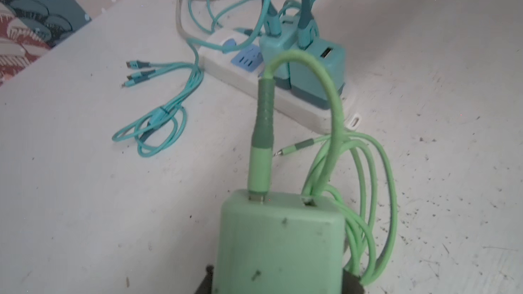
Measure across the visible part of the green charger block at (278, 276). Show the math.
Actual span ≈ 3.9 cm
Endpoints: (214, 270), (341, 282)
Apparent span = √((341 - 214)² + (282 - 270)²) = 128 px
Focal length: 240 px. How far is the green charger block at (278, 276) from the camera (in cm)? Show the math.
Distance = focal length · actual span / apparent span = 240 · 3.9 / 128 = 7.3 cm
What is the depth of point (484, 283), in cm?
15.7
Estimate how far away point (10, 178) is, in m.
0.28
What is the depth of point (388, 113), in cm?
23.1
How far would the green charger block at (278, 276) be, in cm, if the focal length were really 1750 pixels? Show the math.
Distance = focal length · actual span / apparent span = 1750 · 3.9 / 128 = 53.3 cm
